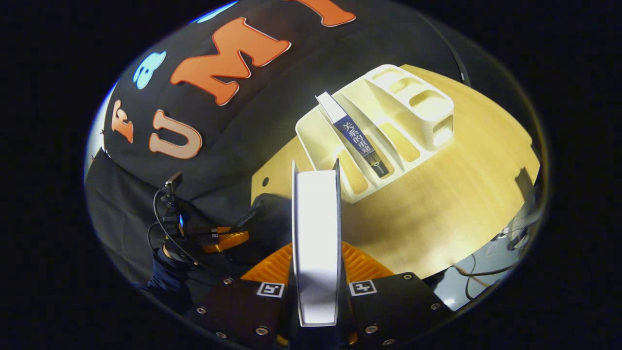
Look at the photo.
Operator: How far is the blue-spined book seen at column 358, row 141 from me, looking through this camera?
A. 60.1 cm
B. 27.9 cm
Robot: B
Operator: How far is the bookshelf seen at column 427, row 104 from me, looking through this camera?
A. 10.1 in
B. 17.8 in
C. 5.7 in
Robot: A
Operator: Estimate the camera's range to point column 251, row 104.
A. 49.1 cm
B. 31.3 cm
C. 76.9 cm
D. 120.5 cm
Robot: A
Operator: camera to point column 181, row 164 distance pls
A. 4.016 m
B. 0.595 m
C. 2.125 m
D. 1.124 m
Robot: B
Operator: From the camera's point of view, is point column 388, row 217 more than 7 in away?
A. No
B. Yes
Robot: B
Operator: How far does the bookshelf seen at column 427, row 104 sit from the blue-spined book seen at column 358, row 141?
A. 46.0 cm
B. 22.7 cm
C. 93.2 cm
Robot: B
